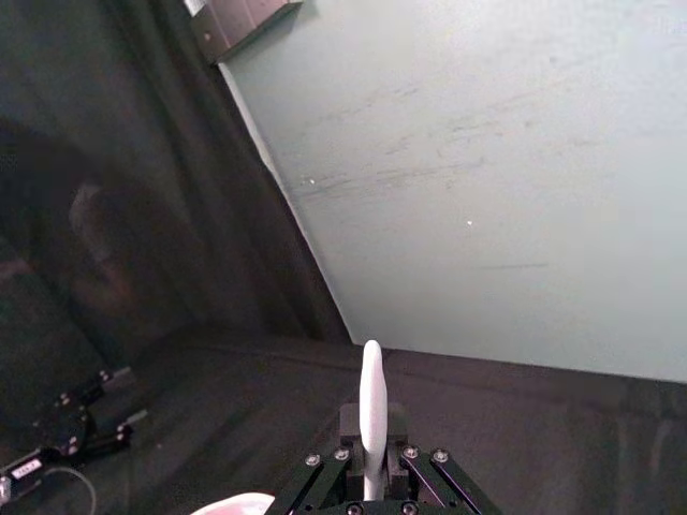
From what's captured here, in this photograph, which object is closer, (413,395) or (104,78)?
(413,395)

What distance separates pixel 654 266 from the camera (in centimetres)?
59.0

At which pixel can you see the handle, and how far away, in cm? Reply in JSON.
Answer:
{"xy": [371, 418], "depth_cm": 14.0}

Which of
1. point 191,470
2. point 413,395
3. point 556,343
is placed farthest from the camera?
point 556,343

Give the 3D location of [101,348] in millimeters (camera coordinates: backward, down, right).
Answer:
(-852, 183, -490)

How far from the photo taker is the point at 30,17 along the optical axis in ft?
2.401

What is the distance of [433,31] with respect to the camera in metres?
0.609

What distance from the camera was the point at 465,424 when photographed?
38.5 centimetres

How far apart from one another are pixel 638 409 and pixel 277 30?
773mm

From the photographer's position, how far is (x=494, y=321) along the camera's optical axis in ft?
2.627

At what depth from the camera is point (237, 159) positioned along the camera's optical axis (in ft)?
2.992

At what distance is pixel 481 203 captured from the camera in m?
0.697

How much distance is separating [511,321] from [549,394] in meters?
0.422

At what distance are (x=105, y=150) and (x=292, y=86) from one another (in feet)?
1.266

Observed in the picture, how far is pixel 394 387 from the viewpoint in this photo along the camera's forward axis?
461 millimetres

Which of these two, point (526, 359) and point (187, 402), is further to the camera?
point (526, 359)

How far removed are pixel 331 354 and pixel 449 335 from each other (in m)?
0.399

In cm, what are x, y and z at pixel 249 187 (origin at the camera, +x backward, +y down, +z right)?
(-92.9, -15.6, -20.5)
